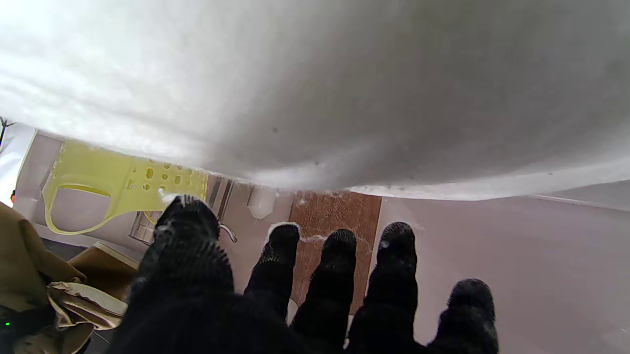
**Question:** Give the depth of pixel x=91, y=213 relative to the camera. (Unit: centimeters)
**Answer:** Depth: 71.2 centimeters.

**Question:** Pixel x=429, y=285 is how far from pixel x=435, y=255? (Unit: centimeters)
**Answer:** 4.5 centimeters

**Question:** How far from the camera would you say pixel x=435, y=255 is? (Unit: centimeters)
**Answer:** Depth: 40.8 centimeters.

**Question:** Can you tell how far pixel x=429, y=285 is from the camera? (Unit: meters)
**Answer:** 0.399 meters, roughly.

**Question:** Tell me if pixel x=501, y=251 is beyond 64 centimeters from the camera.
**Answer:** No

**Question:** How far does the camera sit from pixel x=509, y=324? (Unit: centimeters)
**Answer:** About 36.0 centimeters from the camera.

